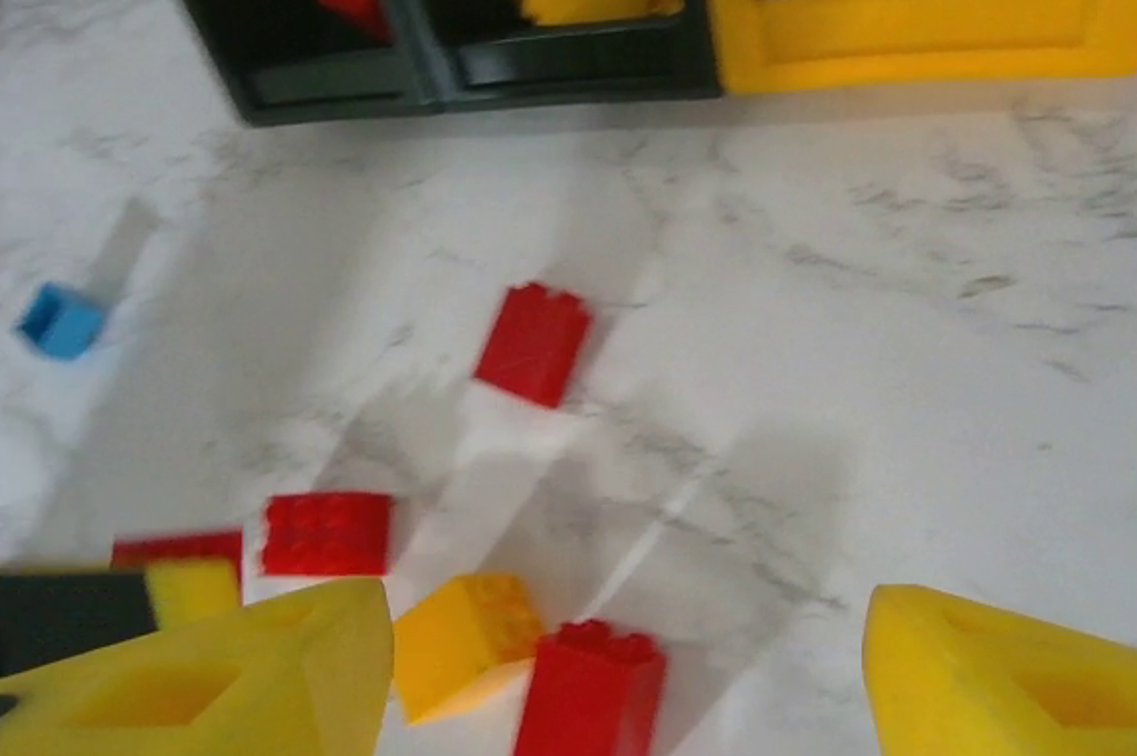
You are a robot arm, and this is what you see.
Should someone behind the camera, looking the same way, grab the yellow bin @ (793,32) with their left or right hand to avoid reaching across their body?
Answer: right
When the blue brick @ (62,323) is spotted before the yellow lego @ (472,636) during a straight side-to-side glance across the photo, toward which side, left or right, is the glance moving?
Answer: right
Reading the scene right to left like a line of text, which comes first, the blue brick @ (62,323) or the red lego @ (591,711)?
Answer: the red lego
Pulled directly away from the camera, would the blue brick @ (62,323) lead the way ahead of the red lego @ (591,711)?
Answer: yes
